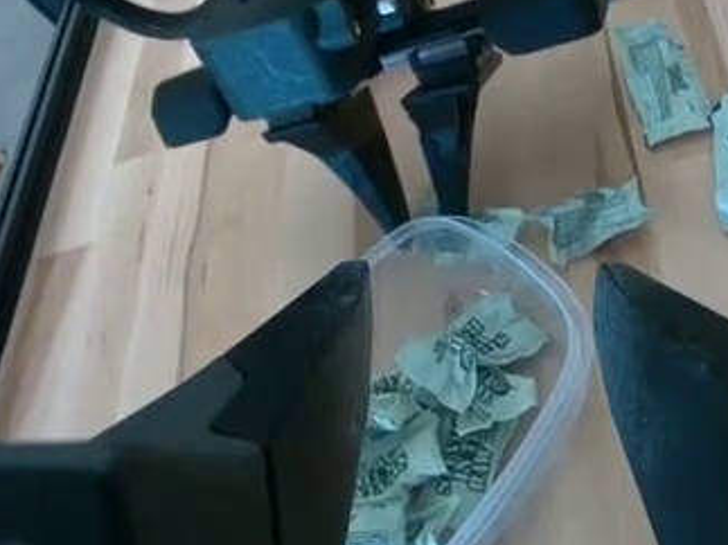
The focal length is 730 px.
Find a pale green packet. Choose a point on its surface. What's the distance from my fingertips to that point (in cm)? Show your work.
Where the fingertips would meet: pixel (486, 295), depth ≈ 11.0 cm
Pale green packet: pixel (661, 73), depth ≈ 30.4 cm
Forward = object depth - fingertip depth = 30.4 - 11.0 = 19.4 cm
Right of the fingertips ≈ 9.1 cm
Down from the fingertips ≈ -5.8 cm
Distance = √(forward² + right² + down²) = √(19.4² + 9.1² + (-5.8)²) = 22.2 cm
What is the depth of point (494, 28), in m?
0.247
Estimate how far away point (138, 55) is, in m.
0.495
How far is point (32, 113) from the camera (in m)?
0.489
